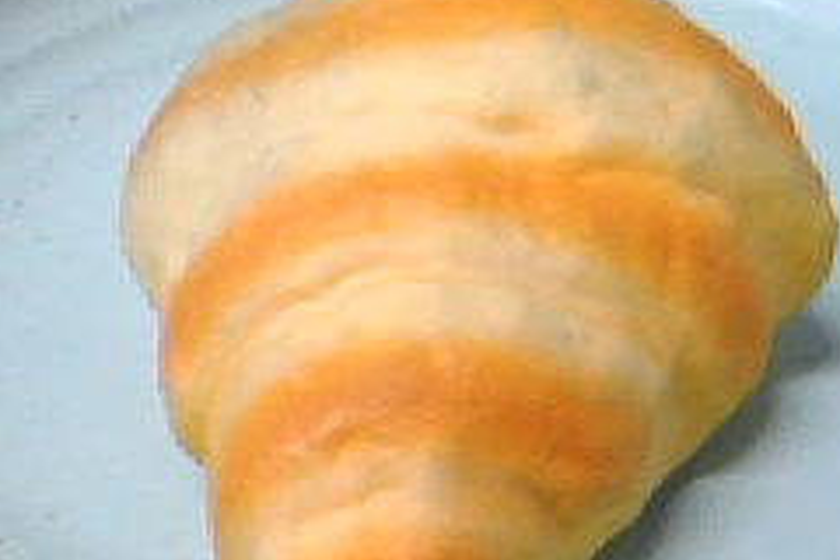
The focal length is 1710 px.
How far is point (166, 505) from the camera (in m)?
0.20
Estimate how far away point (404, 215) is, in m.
0.18
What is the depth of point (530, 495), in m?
0.17
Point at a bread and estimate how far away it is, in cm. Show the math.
Pixel: (470, 267)
Edge pixels: (211, 503), (681, 14)
Apparent size = √((681 − 211)² + (503 − 14)²) = 678 px
Actual size ≈ 7.6 cm
Depth = focal length × actual size ÷ apparent size = 1710 × 7.6 ÷ 678 = 19.2 cm
